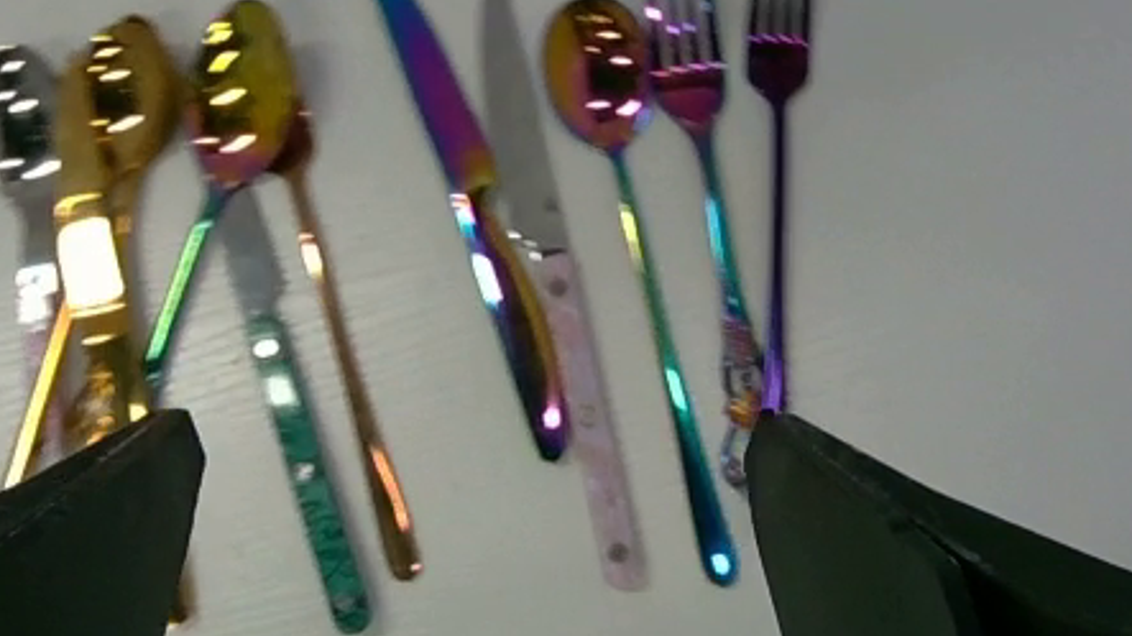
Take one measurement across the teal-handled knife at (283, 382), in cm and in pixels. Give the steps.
Physical size: about 16.1 cm
Edges: (235, 200), (351, 632)
Apparent size = sqrt((351 - 235)^2 + (632 - 200)^2) = 447 px
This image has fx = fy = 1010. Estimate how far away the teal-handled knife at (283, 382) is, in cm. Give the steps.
Distance = focal length * physical size / apparent size = 1010 * 16.1 / 447 = 36.4 cm
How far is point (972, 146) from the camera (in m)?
0.350
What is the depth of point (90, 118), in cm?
37.4
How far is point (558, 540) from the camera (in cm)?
33.9
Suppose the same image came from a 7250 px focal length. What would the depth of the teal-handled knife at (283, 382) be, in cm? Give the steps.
Distance = focal length * physical size / apparent size = 7250 * 16.1 / 447 = 261.1 cm
